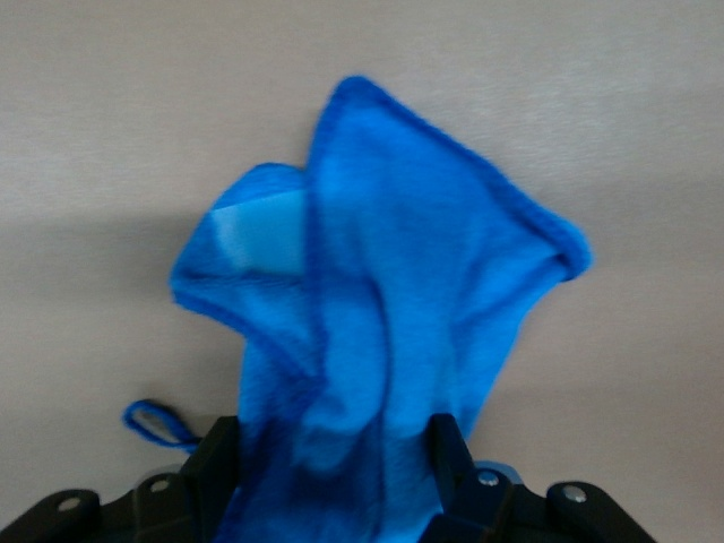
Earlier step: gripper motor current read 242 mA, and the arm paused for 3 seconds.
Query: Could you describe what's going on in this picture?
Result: A bright blue cloth with a darker blue edge and a small hanging loop lies bunched and folded on a plain greyish-beige surface. Two black gripper fingers reach in from the bottom of the view, one on each side of the cloth. The image is a little blurry.
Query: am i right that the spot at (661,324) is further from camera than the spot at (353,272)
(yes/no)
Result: yes
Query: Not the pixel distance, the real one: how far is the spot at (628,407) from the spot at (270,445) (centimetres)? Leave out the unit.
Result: 12.8
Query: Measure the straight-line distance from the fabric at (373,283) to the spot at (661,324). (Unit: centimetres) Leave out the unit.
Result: 10.5
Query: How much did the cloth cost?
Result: Can't tell from the photo.
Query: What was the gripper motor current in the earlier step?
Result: The gripper motor current was 242 mA.
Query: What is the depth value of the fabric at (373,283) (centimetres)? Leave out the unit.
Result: 13.2
